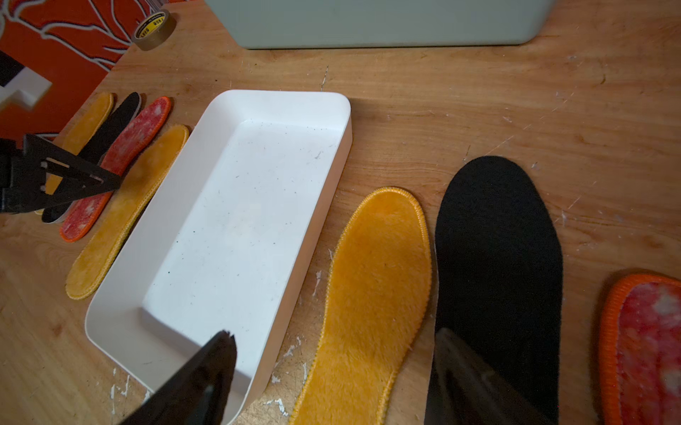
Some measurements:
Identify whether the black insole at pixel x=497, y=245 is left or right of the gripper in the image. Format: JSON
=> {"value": "right"}
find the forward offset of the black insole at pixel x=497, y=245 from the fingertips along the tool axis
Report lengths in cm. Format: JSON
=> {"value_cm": 8.5}
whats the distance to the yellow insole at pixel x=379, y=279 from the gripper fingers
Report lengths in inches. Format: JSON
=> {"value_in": 4.2}
